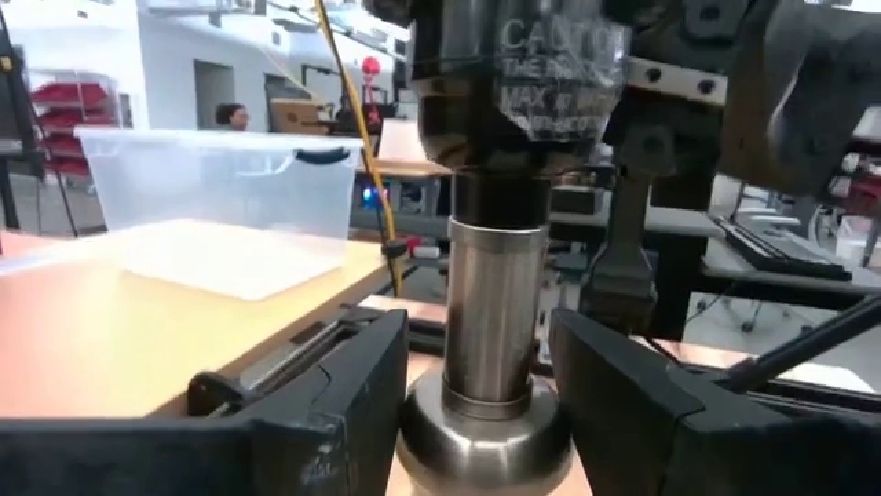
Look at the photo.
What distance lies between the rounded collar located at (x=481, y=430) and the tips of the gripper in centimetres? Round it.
3
